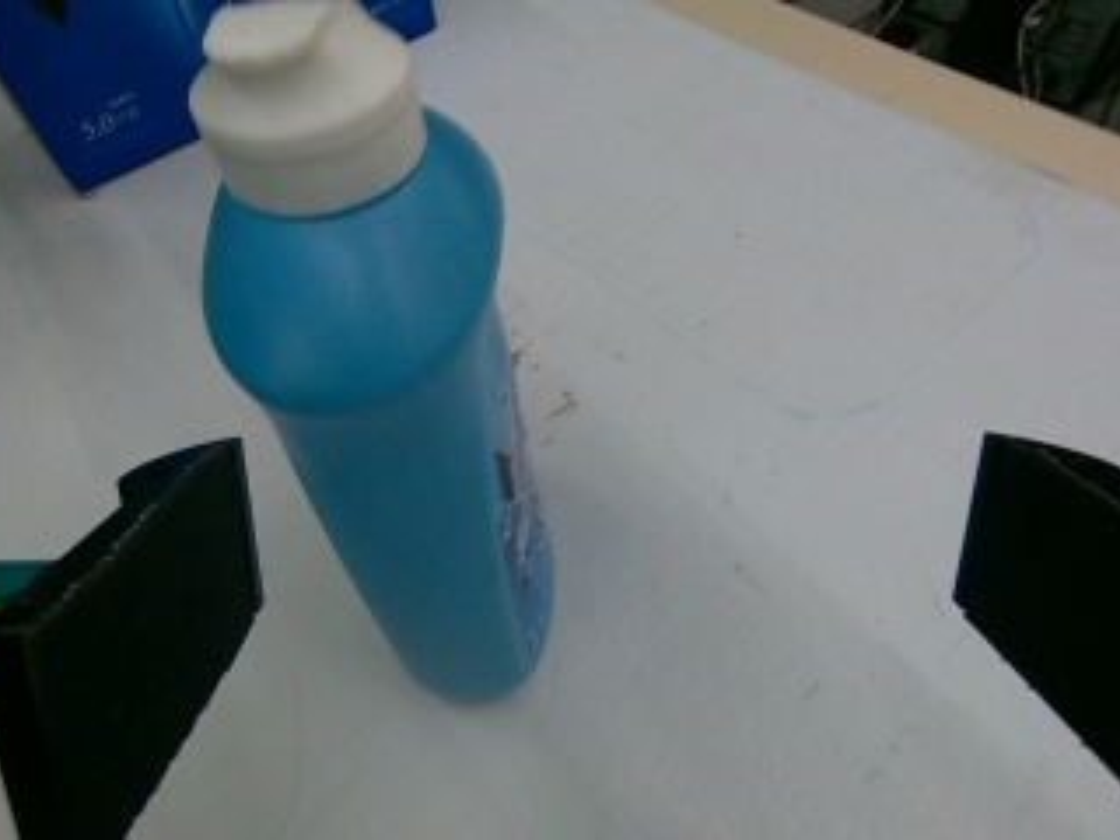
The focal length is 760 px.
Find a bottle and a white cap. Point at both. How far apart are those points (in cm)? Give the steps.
Bottle: pixel (358, 218), depth: about 11.8 cm
White cap: pixel (306, 106), depth: about 10.7 cm
Gap in the image plane: about 1.4 cm
Depth gap = 11.8 - 10.7 = 1.1 cm
Straight-line distance = sqrt(gap in the image plane^2 + depth gap^2) = sqrt(1.4^2 + 1.1^2) = 1.8 cm
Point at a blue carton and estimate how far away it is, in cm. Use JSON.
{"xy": [96, 61], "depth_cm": 38.4}
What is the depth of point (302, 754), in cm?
23.2
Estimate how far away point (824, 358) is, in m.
0.307
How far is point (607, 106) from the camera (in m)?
0.427
